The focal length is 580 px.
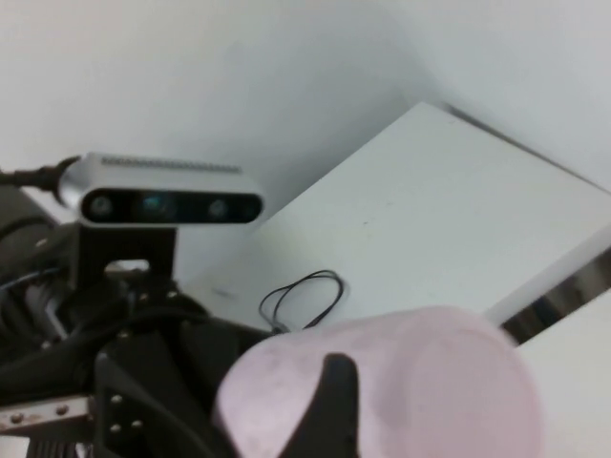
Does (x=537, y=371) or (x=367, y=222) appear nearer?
(x=537, y=371)

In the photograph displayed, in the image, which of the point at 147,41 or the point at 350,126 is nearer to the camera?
the point at 147,41

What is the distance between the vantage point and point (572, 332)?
60.7 cm

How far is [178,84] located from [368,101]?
345mm

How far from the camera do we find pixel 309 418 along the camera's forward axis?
0.089 meters

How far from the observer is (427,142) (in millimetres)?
1056

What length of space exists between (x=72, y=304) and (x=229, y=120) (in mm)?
805

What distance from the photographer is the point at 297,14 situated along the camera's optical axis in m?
0.966

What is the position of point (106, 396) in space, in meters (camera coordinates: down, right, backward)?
(0.055, -0.070, -0.208)

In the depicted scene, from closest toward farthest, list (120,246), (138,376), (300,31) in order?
(138,376), (120,246), (300,31)

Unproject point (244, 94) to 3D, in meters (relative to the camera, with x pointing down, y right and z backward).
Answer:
(-0.255, -0.102, -1.008)

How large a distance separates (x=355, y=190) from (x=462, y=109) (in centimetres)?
24.0

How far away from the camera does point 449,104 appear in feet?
3.283

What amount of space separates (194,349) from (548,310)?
23.71 inches

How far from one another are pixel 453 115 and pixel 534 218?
357mm

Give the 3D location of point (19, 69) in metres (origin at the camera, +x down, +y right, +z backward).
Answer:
(-0.257, -0.423, -0.869)

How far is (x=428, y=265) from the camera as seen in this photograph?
825 mm

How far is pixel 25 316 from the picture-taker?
0.285m

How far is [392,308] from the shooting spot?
31.61 inches

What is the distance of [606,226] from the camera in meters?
0.698

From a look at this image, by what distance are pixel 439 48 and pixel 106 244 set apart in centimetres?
74.4

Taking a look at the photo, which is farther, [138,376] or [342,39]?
[342,39]

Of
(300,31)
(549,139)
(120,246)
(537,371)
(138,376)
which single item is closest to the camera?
(138,376)
